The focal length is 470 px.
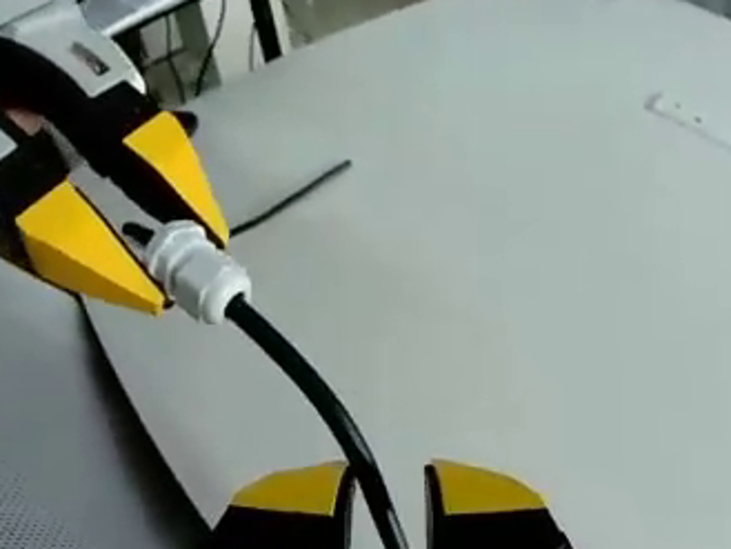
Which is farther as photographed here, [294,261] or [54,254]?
[294,261]

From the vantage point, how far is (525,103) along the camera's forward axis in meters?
0.466

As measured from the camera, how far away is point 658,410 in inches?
9.30

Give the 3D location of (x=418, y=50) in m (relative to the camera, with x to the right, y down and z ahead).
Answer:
(0.072, -0.302, 0.581)

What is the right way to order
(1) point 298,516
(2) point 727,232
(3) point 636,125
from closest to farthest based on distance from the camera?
(1) point 298,516 → (2) point 727,232 → (3) point 636,125

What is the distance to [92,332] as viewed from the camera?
0.340m

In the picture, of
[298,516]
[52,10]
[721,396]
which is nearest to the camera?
[298,516]

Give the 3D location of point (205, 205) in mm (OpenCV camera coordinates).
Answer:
(-47, -20, 131)

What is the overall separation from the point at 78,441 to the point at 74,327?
0.116m

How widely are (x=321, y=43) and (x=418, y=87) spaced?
0.714 feet

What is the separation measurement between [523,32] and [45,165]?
0.675 m

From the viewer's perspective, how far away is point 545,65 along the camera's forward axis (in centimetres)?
52.5

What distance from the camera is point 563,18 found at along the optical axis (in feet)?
2.098

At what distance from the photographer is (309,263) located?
346 mm

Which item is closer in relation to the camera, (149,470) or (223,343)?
(149,470)

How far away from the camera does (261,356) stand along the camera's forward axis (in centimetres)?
29.7

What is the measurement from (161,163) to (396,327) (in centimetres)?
20.4

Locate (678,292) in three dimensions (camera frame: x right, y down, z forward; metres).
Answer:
(0.226, 0.017, 0.287)

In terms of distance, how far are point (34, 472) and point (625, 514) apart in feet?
1.063

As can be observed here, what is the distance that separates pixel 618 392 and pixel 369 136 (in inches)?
12.72

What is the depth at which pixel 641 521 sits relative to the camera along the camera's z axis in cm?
19.6

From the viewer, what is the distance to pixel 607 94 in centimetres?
46.9

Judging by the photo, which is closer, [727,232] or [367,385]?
[367,385]
